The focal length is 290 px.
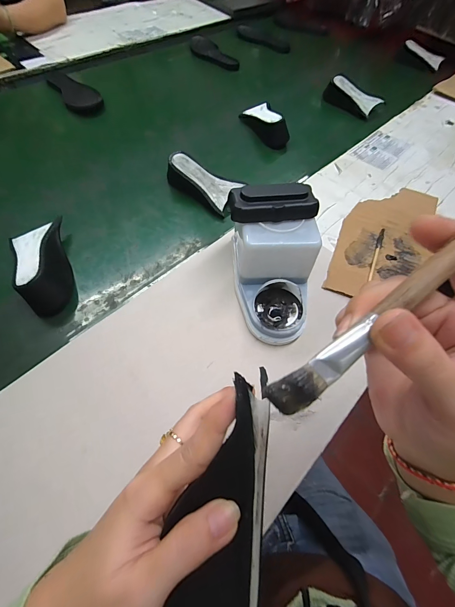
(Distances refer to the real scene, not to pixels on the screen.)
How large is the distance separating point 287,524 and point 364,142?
766mm

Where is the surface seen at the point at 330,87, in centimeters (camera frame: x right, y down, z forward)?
(27.8, -58.3, 77.3)

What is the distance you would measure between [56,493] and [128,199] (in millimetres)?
466

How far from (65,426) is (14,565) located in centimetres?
11.6

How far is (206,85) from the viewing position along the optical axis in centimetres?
80.6

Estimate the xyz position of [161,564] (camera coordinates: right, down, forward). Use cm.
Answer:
(-3.1, 12.3, 13.4)

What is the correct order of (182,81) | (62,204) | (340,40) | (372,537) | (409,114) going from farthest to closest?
(340,40) → (182,81) → (409,114) → (62,204) → (372,537)

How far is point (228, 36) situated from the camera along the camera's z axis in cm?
100.4

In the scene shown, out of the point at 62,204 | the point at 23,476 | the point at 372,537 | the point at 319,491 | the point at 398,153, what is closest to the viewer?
the point at 23,476

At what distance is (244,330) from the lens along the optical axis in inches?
15.06

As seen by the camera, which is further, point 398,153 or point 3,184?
point 398,153

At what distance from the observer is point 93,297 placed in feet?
1.39

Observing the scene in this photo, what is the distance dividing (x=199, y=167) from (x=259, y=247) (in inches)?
11.23

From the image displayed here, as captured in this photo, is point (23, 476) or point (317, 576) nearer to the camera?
point (23, 476)

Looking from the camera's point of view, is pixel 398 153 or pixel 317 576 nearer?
pixel 317 576

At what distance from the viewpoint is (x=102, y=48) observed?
0.86 meters

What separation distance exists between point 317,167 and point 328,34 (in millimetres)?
893

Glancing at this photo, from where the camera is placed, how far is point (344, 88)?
0.75 meters

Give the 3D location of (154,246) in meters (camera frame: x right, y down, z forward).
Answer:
(-0.123, -0.096, 0.484)

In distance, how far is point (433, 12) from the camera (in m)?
0.89

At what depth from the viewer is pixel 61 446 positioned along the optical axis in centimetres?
30.4

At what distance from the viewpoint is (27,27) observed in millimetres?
848

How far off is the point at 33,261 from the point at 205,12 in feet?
3.96
